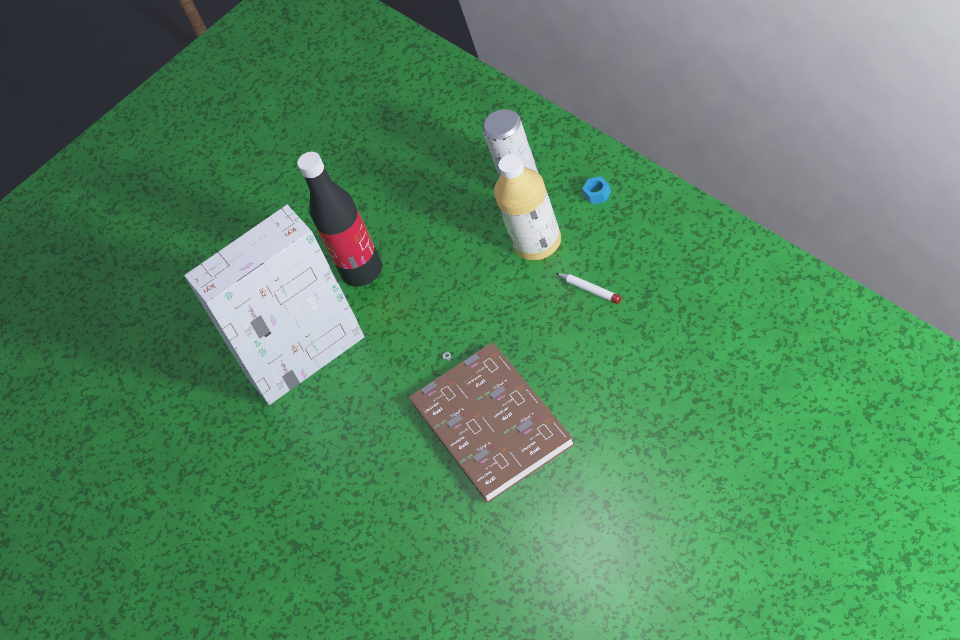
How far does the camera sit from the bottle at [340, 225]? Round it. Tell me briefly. About 8 ft from the camera.
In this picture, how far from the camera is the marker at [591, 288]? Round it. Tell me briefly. It's about 8 ft away.
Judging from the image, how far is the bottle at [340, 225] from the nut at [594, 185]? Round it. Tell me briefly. They're about 1 ft apart.
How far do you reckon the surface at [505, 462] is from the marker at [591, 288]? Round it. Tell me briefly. That's roughly 1 ft.
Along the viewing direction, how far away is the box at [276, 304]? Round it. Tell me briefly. 7 ft or so.
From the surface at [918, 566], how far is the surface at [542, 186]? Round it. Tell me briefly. About 2 ft, straight-line.
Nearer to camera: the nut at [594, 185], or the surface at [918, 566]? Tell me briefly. The surface at [918, 566] is closest.
